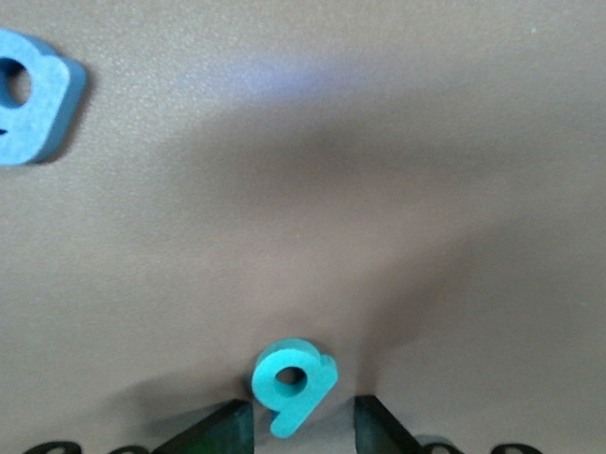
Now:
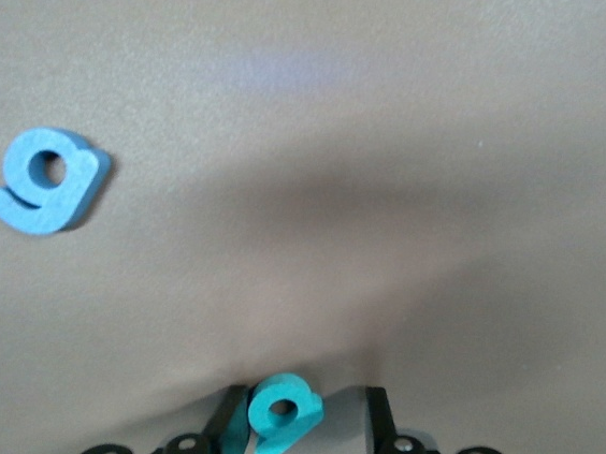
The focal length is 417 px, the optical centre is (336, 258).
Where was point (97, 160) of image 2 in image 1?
[67, 69]
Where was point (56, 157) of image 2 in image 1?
[19, 67]
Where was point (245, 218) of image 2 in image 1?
[251, 139]
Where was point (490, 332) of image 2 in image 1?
[541, 267]
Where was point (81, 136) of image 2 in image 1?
[45, 40]
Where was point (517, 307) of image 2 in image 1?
[573, 237]
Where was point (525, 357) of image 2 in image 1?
[581, 296]
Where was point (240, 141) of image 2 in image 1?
[240, 42]
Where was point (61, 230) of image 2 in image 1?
[33, 159]
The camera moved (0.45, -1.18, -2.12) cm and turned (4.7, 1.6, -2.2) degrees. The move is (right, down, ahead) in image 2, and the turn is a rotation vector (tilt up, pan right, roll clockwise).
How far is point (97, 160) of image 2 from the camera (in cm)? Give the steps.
Same point in image 1: (67, 69)
Lens distortion: small
With the camera's turn undone = (67, 69) rotated by (-4.7, -1.6, 2.2) degrees = (67, 96)
Shift in y = 96 - 160 = -64 px
Pixels from centre = 96 - 258 = -162 px
Depth = (focal length * move down - pixels from centre * move ahead) / shift = (417 * (-1.18) - (-162) * (-2.12)) / (-64) = (-492.06 - 343.44) / (-64) = -835.5 / (-64) = 13.1 cm
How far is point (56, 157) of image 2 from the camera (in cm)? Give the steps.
Same point in image 1: (19, 67)
Lens distortion: small
With the camera's turn undone = (19, 67) rotated by (-4.7, -1.6, 2.2) degrees = (19, 92)
Shift in y = 92 - 157 = -65 px
Pixels from centre = 92 - 258 = -166 px
Depth = (focal length * move down - pixels from centre * move ahead) / shift = (417 * (-1.18) - (-166) * (-2.12)) / (-65) = (-492.06 - 351.92) / (-65) = -843.98 / (-65) = 13.0 cm
